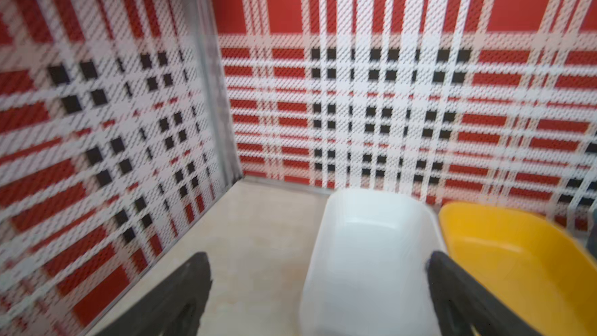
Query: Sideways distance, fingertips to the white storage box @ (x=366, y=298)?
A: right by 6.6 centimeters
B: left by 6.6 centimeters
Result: A
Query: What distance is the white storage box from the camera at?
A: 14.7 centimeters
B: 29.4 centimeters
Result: B
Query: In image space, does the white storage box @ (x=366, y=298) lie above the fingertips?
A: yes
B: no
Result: B
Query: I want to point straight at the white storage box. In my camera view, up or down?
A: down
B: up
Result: A
